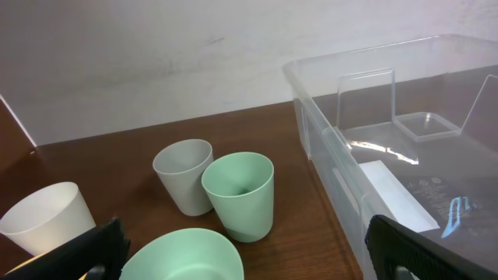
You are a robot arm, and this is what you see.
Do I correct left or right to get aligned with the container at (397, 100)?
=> Right
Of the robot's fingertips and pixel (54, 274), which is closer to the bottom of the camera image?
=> Pixel (54, 274)
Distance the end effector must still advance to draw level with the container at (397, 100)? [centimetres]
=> Approx. 35.4 cm
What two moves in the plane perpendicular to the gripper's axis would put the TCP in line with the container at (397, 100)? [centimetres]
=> Right: 25.8 cm, down: 5.8 cm
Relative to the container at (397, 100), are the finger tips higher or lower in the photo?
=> Lower
